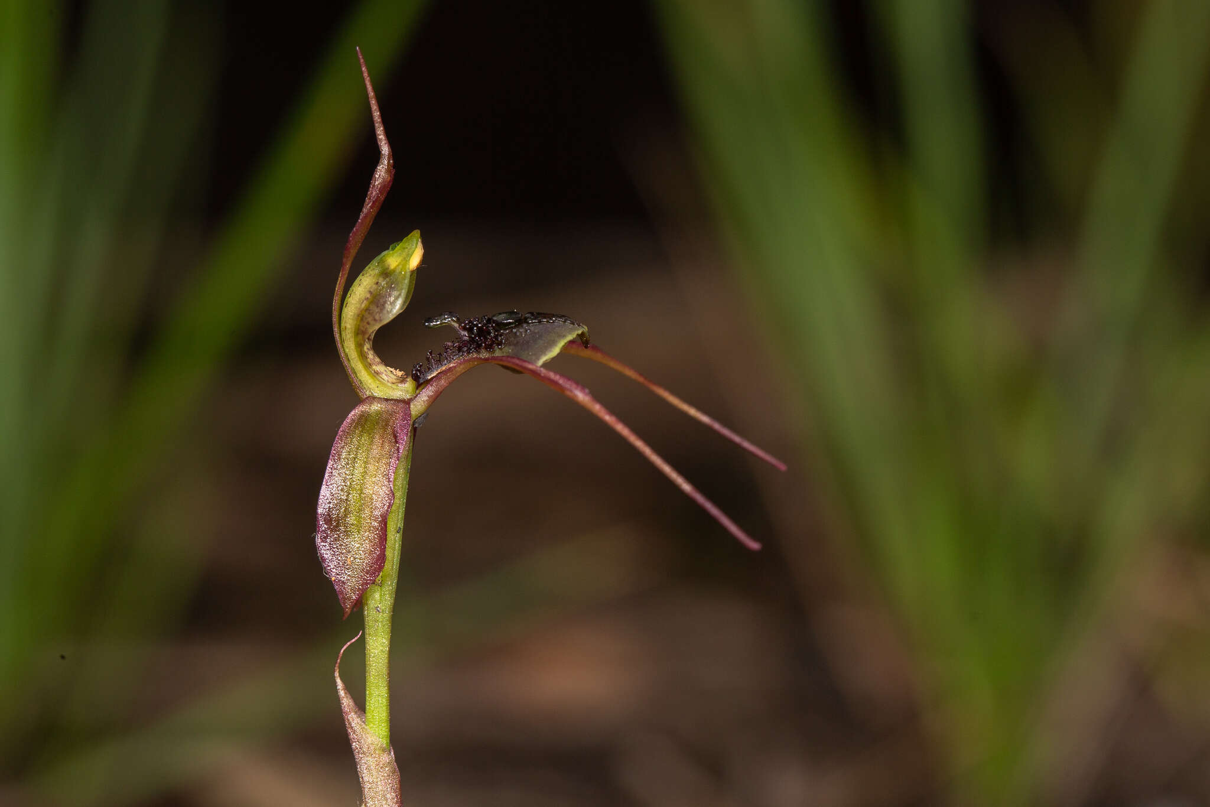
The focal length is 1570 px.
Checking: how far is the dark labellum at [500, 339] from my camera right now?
6.1 centimetres.
